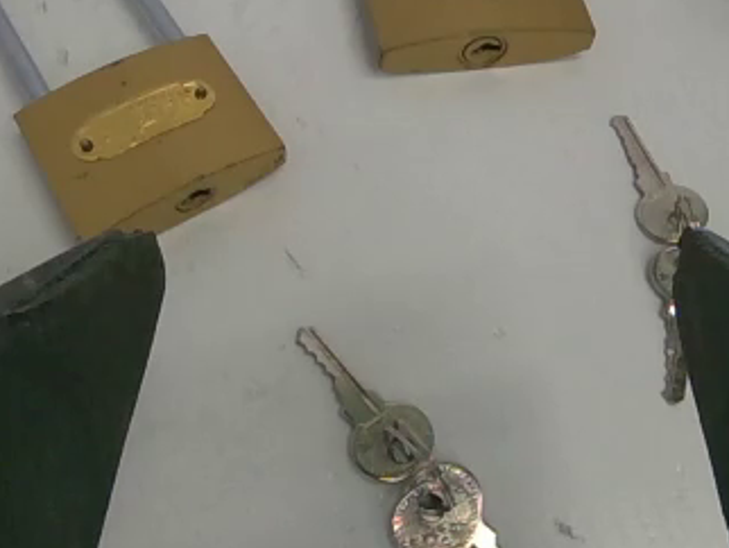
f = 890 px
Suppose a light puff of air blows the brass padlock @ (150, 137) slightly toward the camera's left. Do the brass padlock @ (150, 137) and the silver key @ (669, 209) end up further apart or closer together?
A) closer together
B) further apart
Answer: B
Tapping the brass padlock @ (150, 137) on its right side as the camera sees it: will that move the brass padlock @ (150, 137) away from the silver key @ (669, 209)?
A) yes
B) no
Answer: A
